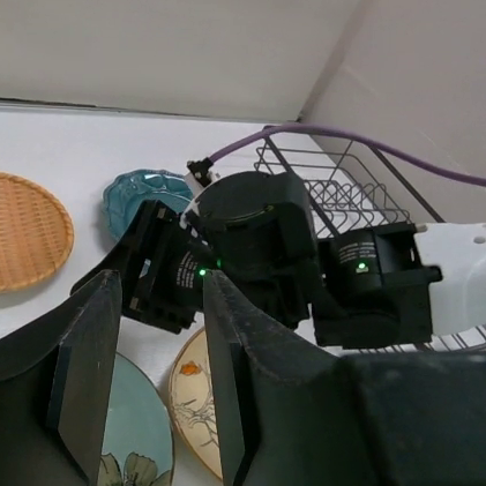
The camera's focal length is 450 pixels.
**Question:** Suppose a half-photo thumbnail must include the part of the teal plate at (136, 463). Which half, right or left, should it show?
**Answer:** left

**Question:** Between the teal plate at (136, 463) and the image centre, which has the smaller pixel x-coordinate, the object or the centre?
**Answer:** the object

